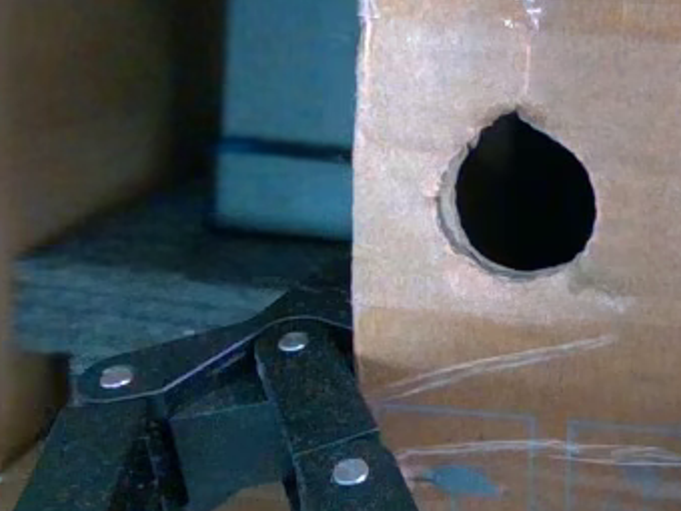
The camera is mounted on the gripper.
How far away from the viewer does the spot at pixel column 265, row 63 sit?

Roughly 46.7 centimetres.

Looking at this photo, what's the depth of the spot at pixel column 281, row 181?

Depth: 46.6 centimetres.

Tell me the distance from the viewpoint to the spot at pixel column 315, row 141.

I'd say 46.9 centimetres.

